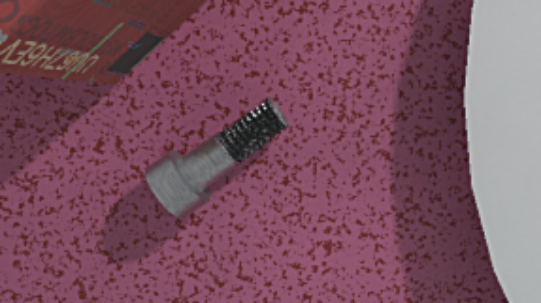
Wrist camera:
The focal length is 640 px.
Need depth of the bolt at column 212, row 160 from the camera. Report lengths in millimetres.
I'd estimate 157 millimetres.
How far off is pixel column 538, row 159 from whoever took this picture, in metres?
0.147 metres.
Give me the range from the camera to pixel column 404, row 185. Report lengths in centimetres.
That's 16.5 centimetres.
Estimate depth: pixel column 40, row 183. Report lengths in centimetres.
It's roughly 17.6 centimetres from the lens.
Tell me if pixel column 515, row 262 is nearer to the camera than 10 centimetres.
No.
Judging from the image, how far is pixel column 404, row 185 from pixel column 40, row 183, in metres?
approx 0.092 metres
